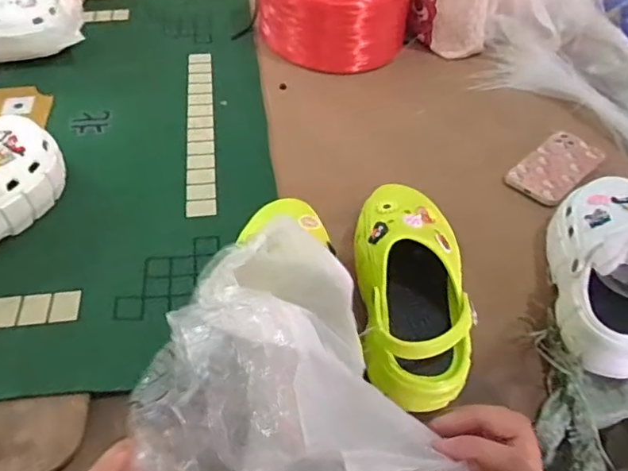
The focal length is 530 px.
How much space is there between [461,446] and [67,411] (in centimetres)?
38.5

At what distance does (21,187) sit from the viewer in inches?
24.35

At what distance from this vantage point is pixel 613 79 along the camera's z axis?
2.591ft

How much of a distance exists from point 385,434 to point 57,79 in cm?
80.8

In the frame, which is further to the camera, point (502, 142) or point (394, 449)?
point (502, 142)

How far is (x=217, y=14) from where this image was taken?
1.002m

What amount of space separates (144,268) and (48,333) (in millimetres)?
122

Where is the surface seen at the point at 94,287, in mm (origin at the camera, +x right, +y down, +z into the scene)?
(-244, 59, 593)

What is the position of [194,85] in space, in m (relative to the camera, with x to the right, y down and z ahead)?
(-0.189, -0.239, 0.856)

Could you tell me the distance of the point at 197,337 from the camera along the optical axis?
29.7 centimetres

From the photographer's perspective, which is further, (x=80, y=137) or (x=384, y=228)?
(x=80, y=137)

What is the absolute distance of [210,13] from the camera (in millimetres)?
1002

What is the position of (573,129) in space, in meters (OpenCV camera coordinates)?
(0.386, -0.156, 0.777)

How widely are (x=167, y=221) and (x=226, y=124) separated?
0.201 metres

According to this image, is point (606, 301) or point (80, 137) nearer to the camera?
point (606, 301)

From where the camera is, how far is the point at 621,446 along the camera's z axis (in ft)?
2.220

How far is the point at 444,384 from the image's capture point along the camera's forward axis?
47.3 cm

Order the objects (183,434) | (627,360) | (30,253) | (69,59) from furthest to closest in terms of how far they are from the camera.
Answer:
(69,59), (30,253), (627,360), (183,434)

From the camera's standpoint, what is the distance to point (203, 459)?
0.860 feet

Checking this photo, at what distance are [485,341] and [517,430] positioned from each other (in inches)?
11.66

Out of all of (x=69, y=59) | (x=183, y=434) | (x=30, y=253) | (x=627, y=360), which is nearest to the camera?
(x=183, y=434)

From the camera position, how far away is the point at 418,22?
905 mm

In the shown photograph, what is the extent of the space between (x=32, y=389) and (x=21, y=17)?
0.595 meters
